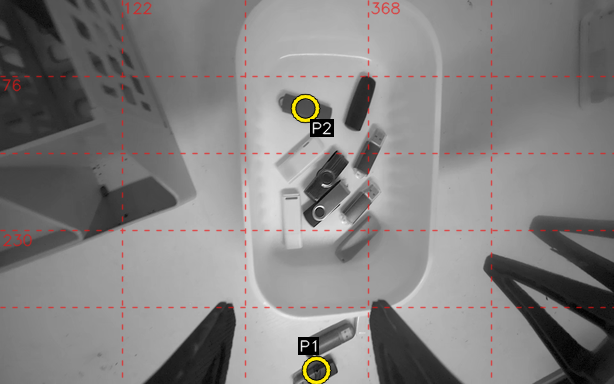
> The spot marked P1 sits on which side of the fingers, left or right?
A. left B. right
B
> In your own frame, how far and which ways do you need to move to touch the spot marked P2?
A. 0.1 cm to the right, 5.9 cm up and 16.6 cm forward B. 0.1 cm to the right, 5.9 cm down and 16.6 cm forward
A
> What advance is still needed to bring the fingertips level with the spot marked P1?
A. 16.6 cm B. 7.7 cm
B
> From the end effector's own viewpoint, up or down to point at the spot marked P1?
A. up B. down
B
